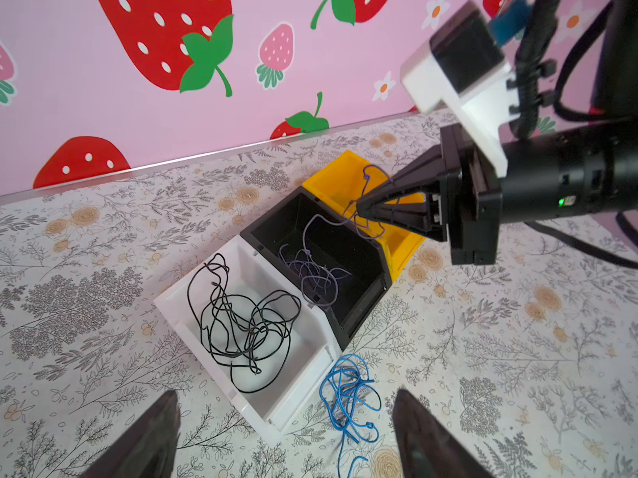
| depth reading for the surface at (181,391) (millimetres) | 287 |
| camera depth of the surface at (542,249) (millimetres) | 520 |
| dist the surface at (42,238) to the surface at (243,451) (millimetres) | 405 |
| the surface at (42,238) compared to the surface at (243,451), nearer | surface at (243,451) |
